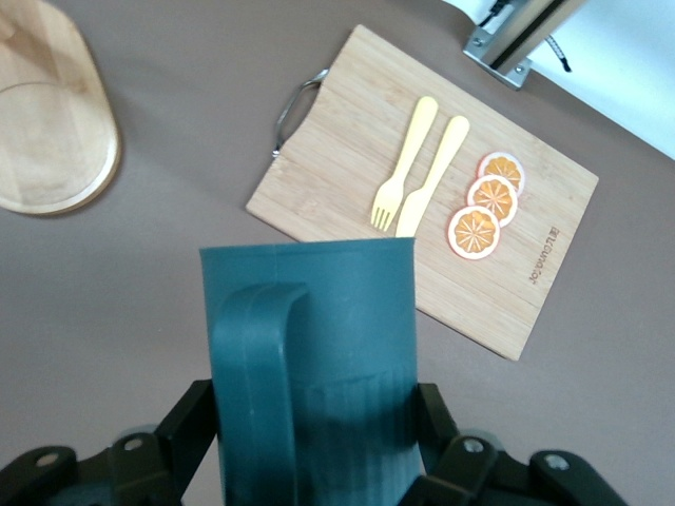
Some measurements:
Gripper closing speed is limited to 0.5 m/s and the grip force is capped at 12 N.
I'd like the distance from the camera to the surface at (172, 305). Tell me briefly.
Close to 39.9cm.

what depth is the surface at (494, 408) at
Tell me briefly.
44.5cm.

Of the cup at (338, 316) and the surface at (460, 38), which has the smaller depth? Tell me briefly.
The cup at (338, 316) sits closer.

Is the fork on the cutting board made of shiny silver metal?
No, the fork is pale yellow and not shiny silver.

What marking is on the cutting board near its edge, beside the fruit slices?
Small dark lettering

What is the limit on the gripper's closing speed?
0.5 m/s

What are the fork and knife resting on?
A wooden cutting board

